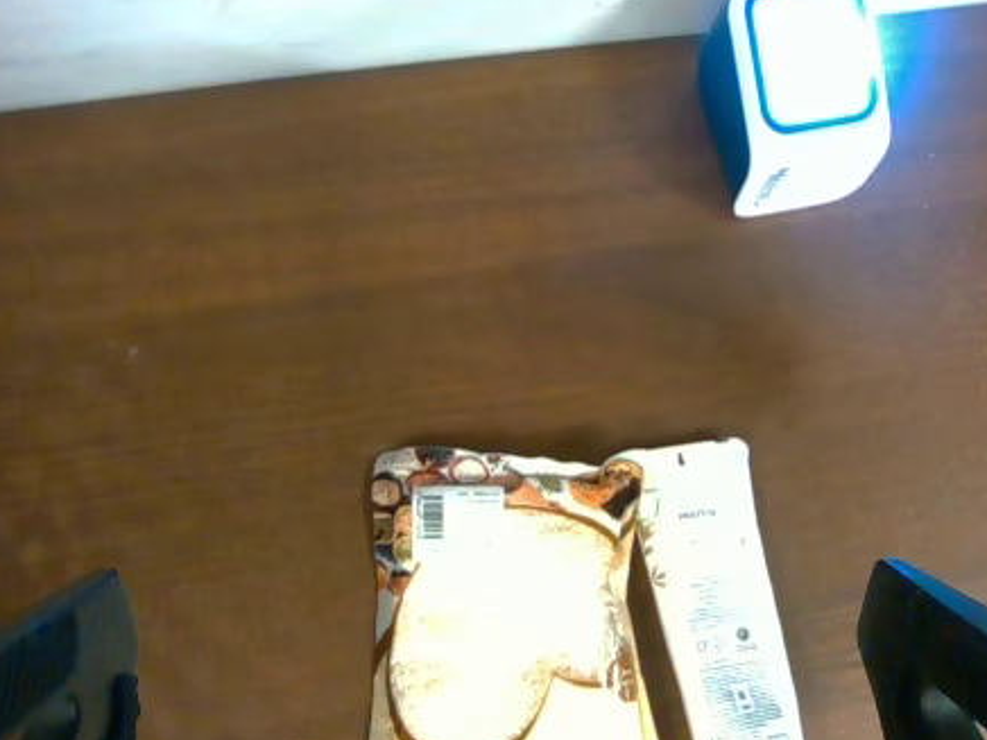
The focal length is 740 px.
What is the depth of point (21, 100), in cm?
46.1
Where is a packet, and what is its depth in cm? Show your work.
Position in the image: (508, 670)
Endpoints: (379, 599), (623, 599)
Size in the image = 623 − 379 = 244 px
Physical size ≈ 12.8 cm
Depth = focal length × physical size ÷ size in the image = 740 × 12.8 ÷ 244 = 38.8 cm
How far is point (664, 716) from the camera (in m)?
0.369
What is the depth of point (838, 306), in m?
0.464
